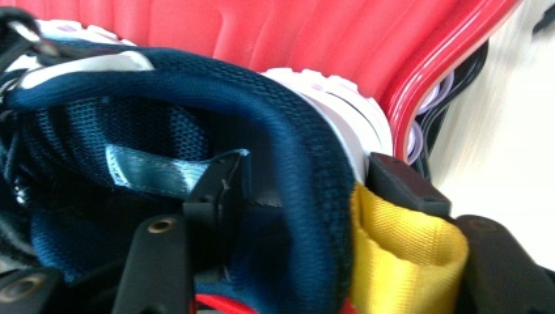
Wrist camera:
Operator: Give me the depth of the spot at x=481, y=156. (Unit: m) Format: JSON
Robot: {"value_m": 0.389}
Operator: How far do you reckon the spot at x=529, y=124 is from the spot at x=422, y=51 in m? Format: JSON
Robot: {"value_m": 0.332}
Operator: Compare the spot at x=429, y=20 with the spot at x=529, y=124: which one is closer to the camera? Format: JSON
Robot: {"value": "spot at x=429, y=20"}
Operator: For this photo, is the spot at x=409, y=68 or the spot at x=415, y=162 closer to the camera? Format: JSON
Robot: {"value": "spot at x=409, y=68"}
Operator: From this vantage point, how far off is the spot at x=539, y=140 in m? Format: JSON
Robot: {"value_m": 0.358}
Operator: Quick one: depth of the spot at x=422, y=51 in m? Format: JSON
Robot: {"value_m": 0.143}
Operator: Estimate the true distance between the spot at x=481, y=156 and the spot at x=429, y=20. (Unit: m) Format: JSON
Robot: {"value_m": 0.327}
